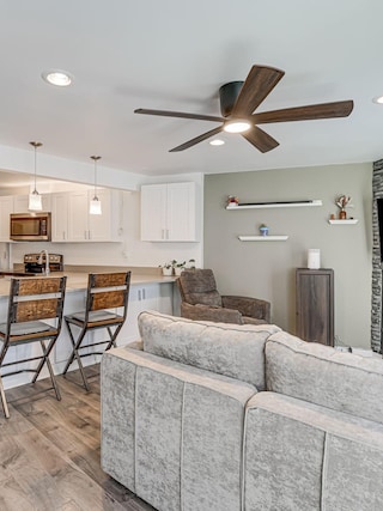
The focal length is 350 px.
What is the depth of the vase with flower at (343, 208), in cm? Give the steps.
Opposite edges: (343, 194), (340, 220)
Physical span ≈ 32.1 cm
Apparent span = √((343 − 340)² + (220 − 194)²) = 26 px
Distance = focal length × physical span ÷ apparent span = 350 × 32.1 ÷ 26 = 432.1 cm
